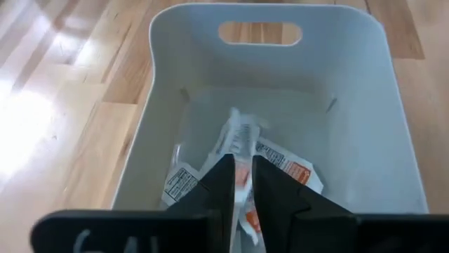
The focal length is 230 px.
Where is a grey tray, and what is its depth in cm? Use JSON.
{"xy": [172, 91], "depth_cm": 17.9}
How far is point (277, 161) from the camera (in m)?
0.172
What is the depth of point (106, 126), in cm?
20.8
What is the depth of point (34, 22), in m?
0.287
